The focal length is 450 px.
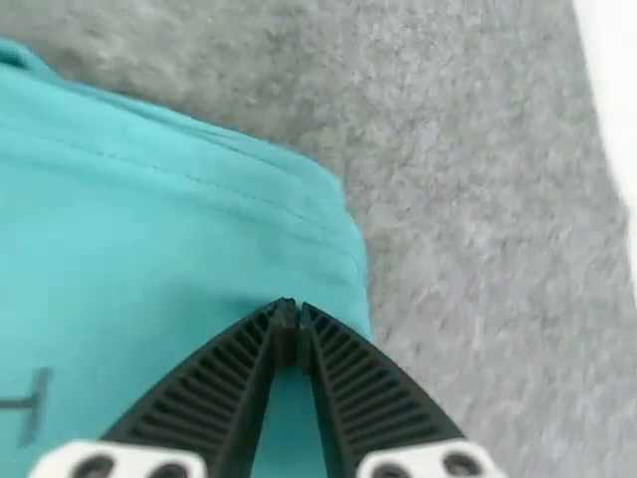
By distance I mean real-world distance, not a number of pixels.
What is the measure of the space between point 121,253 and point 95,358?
0.027 meters

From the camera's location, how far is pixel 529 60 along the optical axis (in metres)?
0.235

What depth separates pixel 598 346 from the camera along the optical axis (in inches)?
9.15

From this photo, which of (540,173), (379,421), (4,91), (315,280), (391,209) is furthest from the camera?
(540,173)

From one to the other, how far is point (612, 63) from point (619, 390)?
0.181 metres

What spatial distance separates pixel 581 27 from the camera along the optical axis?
0.262 metres

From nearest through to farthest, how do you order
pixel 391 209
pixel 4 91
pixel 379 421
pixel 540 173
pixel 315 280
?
pixel 379 421, pixel 4 91, pixel 315 280, pixel 391 209, pixel 540 173

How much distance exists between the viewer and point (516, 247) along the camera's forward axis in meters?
0.213

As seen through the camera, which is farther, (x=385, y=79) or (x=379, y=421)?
(x=385, y=79)

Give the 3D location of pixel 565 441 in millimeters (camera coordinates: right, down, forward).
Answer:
(112, 95, 212)

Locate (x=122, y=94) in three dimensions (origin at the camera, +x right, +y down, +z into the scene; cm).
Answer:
(-6.5, -4.6, 14.1)

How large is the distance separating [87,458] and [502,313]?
0.581 feet

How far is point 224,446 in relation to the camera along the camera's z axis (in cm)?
8.1

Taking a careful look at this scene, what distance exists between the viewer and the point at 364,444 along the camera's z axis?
82 mm

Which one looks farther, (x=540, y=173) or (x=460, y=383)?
(x=540, y=173)

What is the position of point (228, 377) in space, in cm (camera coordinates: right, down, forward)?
(-2.2, 3.0, 9.8)

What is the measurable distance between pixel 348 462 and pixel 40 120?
0.110 metres

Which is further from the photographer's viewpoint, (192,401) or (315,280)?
(315,280)

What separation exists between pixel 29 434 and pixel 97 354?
0.022 metres

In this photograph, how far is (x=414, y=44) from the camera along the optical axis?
0.200 meters

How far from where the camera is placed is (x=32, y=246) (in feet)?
0.360

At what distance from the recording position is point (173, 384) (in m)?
0.092

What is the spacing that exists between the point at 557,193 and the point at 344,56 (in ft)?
0.434
